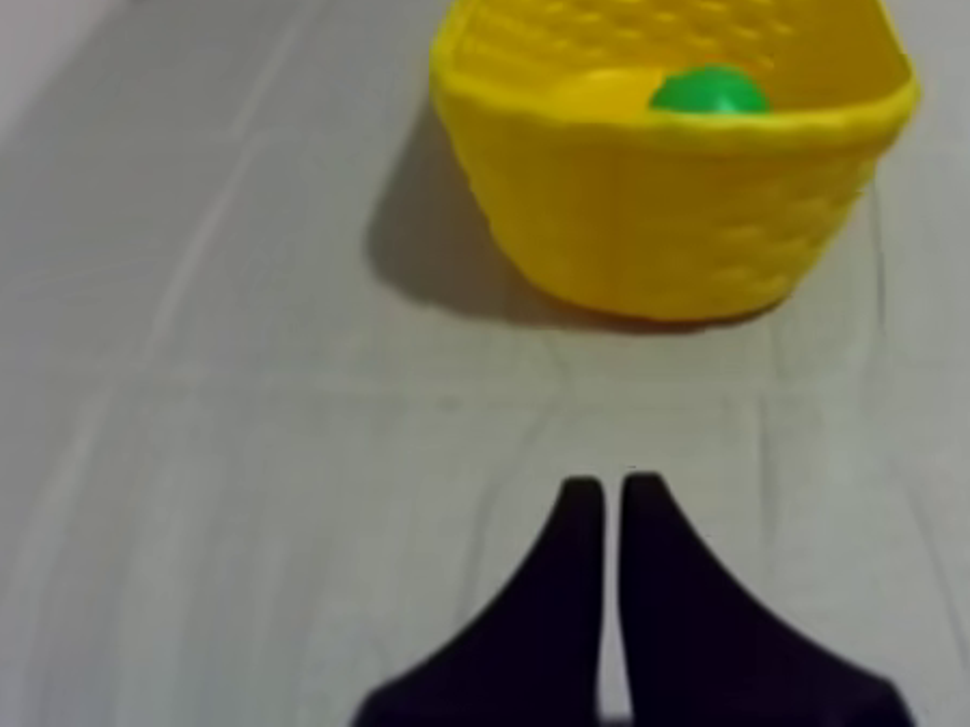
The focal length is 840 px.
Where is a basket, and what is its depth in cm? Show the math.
Pixel: (664, 212)
Endpoints: (442, 118), (906, 118)
Size in pixels = 906 - 442 = 464 px
Physical size ≈ 17.3 cm
Distance = focal length × physical size / size in pixels = 840 × 17.3 / 464 = 31.3 cm
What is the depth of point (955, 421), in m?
0.331
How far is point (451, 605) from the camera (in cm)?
27.7
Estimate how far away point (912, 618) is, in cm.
27.2
